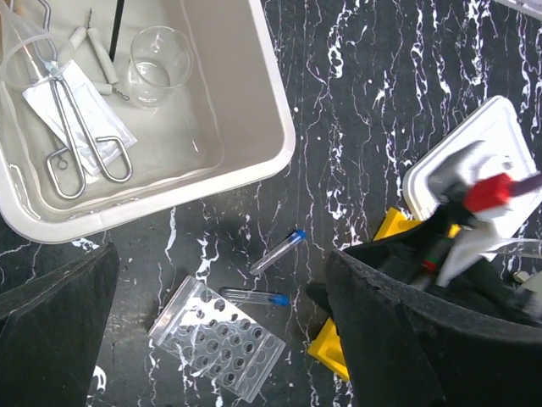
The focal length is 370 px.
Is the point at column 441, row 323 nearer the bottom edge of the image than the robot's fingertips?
Yes.
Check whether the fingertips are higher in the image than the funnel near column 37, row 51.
No.
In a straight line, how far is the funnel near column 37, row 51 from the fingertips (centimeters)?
Right now, the funnel near column 37, row 51 is 29.6 cm from the gripper tips.
